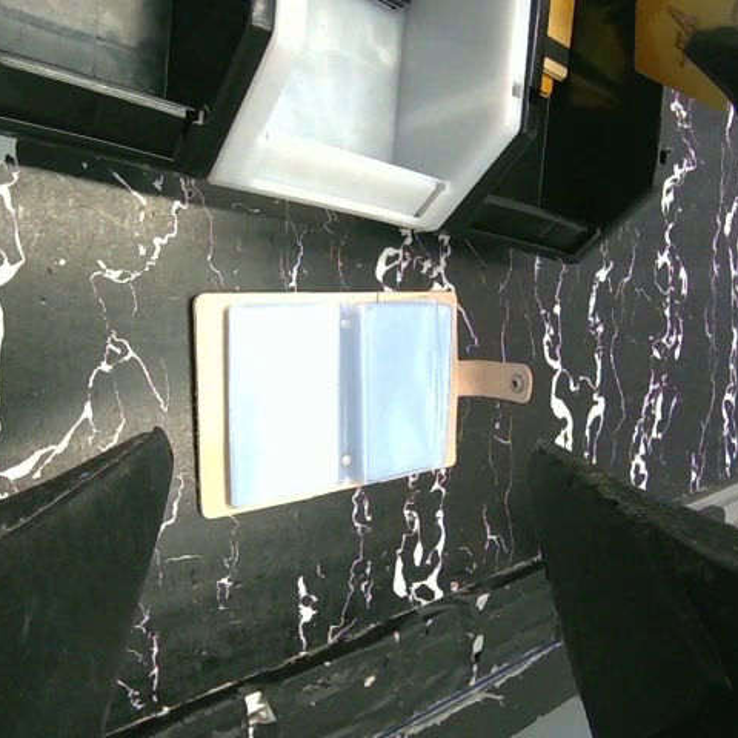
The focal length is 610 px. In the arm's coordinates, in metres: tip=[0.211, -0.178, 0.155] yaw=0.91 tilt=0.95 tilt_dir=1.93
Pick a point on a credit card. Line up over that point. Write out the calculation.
Credit card: pixel (671, 29)
Where the gripper would land: (161, 389)
Offset right in the image ≈ 0.207 m
Offset up in the image ≈ 0.164 m
Image right, in the arm's axes = (cos(yaw), sin(yaw)) = (cos(0.91), sin(0.91)) = (0.614, 0.790)
Image up, in the arm's axes = (-sin(yaw), cos(yaw)) = (-0.790, 0.614)
Move = offset right × image right + offset up × image up = 0.207 × (0.614, 0.790) + 0.164 × (-0.790, 0.614) = (-0.002, 0.264) m
Target = tip + move = (0.211, -0.178) + (-0.002, 0.264) = (0.209, 0.086) m
Length of the move = √((-0.002)² + 0.264²) = 0.264 m
Already lined up (within 0.02 m)? 0.264 ≥ 0.02, so no
